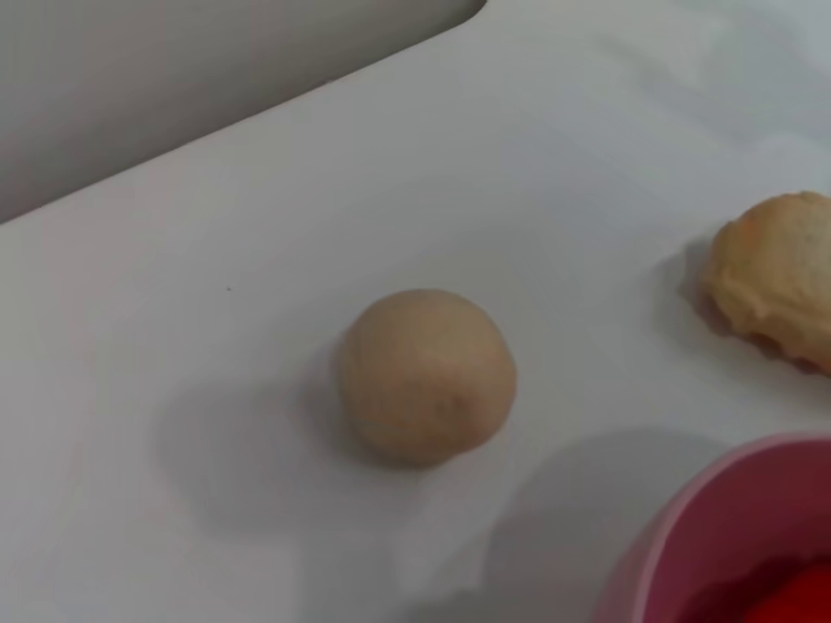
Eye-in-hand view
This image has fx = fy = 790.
How wide is the beige ball, so I know how far to open the claw?
[A] 123 millimetres
[B] 58 millimetres
[C] 27 millimetres
[D] 263 millimetres
B
In this picture, how far from the camera is the tan biscuit-like toy?
[A] 293 millimetres
[B] 80 millimetres
[C] 42 millimetres
[D] 153 millimetres
A
